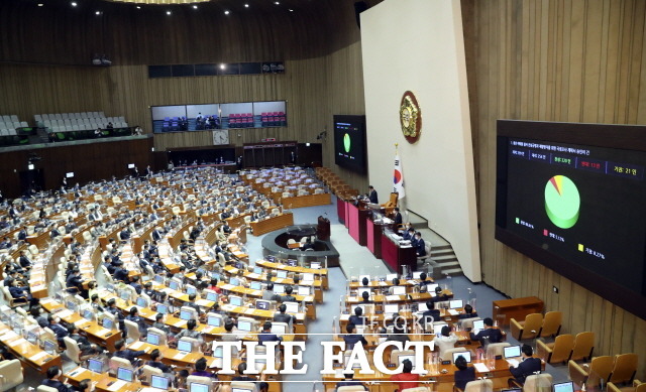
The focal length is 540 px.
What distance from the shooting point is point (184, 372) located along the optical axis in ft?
31.0

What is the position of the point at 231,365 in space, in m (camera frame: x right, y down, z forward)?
(-1.73, 3.21, 10.27)

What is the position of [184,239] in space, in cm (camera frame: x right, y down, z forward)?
(-512, 160, 2002)

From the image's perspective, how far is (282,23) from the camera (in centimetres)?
3766

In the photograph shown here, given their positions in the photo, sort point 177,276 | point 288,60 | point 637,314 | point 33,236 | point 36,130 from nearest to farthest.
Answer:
1. point 637,314
2. point 177,276
3. point 33,236
4. point 36,130
5. point 288,60

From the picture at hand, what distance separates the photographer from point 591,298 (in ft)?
37.0

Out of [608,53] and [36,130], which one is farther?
[36,130]

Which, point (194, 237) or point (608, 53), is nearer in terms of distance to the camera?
point (608, 53)

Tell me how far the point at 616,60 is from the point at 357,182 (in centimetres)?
1938

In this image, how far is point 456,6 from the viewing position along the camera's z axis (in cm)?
1527

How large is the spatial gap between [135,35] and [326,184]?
56.4ft

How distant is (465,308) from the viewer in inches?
485

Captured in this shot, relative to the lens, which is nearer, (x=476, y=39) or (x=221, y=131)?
(x=476, y=39)

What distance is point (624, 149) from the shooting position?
31.4ft

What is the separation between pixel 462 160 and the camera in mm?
15508

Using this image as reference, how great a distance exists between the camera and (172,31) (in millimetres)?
37438

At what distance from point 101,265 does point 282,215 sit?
8.47 metres

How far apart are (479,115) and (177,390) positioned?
1082cm

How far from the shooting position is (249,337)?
1130 cm

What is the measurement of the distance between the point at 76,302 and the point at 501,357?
31.9ft

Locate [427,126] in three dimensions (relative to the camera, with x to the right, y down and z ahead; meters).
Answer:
(3.47, -2.31, 18.02)

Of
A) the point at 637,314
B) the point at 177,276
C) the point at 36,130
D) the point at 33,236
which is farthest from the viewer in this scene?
the point at 36,130

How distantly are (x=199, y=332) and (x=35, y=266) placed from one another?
24.2 feet
